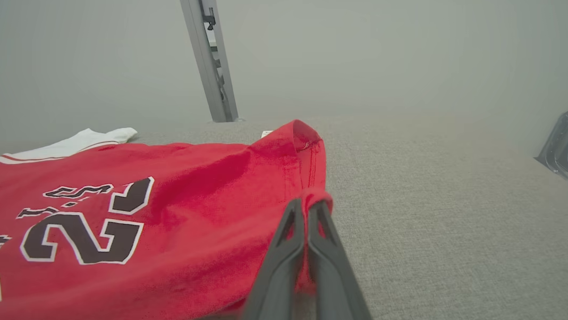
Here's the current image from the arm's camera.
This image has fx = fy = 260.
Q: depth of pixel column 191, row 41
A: 63.7 cm.
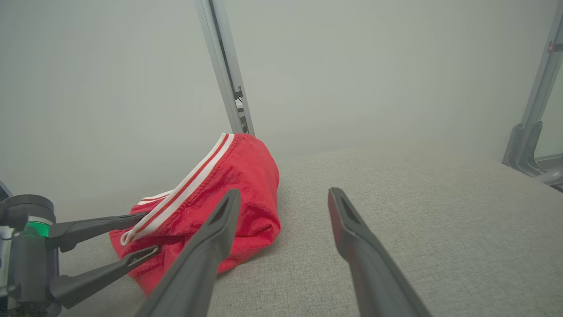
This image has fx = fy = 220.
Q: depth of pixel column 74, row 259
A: 27.9 cm.
